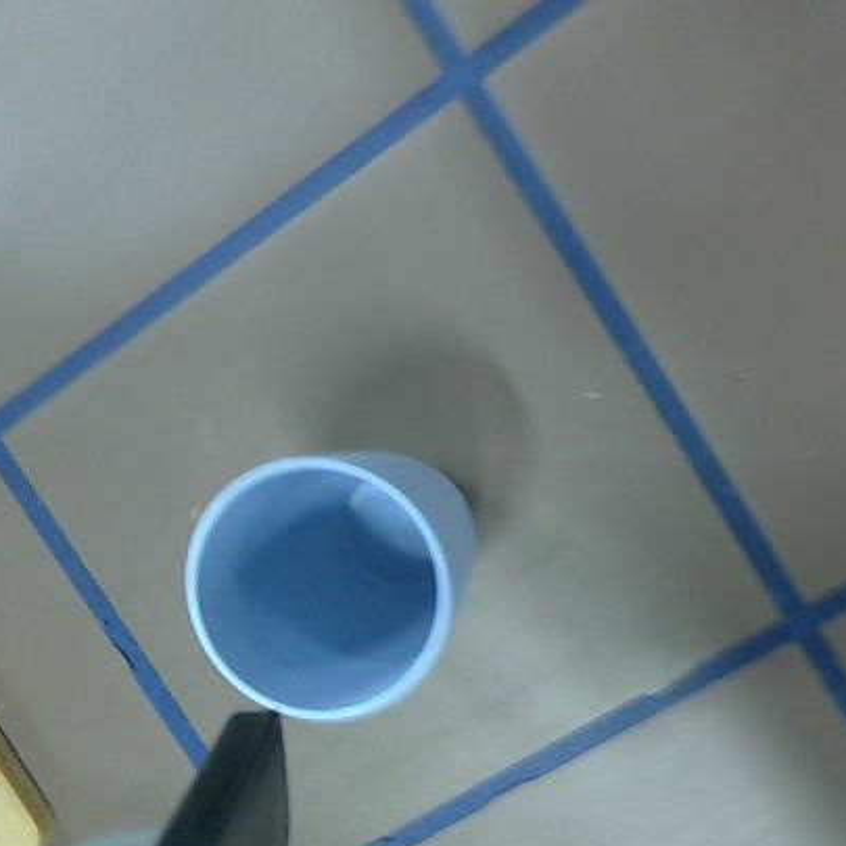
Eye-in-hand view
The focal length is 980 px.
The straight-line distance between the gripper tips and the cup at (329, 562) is 228 mm.
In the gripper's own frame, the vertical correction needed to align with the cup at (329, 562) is 30 mm down.
